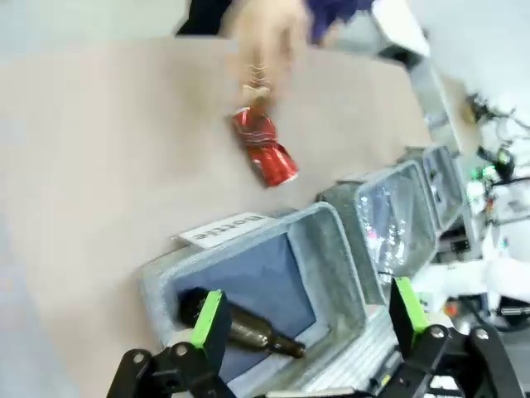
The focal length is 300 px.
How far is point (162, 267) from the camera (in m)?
0.30
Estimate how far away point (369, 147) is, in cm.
68.5
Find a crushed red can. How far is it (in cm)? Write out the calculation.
Location: (254, 128)
Opposite edges: (243, 107), (284, 182)
Span in pixels = √((284 − 243)² + (182 − 107)²) = 85 px
Physical span ≈ 12.7 cm
Depth = focal length × physical span / span in pixels = 300 × 12.7 / 85 = 44.8 cm
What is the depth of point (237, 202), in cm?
43.4
